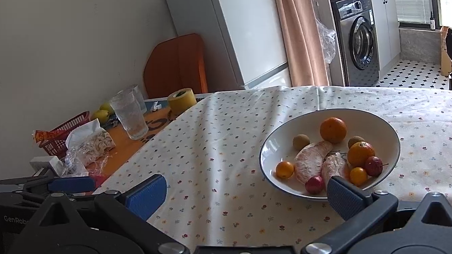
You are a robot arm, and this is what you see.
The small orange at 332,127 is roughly 4.5 cm across.
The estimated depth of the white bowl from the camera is 37.7 cm.
